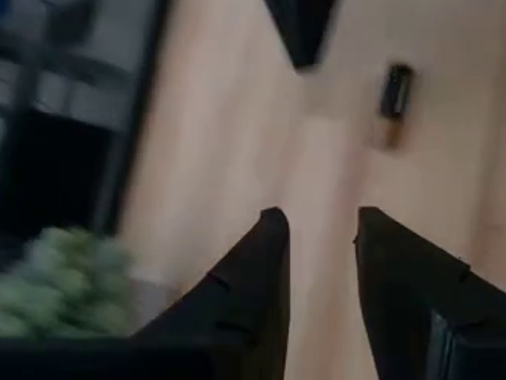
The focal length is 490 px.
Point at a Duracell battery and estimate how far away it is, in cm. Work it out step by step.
Pixel: (394, 102)
Endpoints: (385, 147), (402, 64)
Span in pixels = sqrt((402 - 385)**2 + (147 - 64)**2) = 85 px
Actual span ~ 4.9 cm
Distance from the camera = focal length * actual span / span in pixels = 490 * 4.9 / 85 = 28.2 cm
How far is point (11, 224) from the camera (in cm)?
228.5
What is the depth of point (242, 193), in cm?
37.4
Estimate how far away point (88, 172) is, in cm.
247.2
